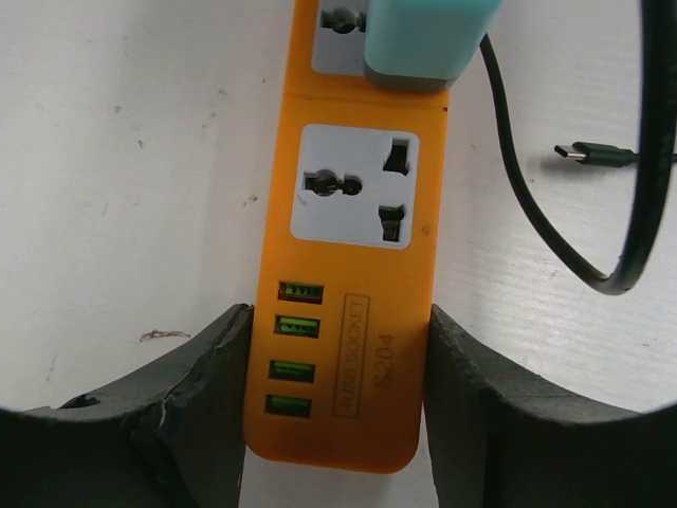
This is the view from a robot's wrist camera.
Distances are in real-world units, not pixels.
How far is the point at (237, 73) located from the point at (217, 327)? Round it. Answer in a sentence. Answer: It comes to 9 cm.
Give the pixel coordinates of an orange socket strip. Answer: (355, 275)
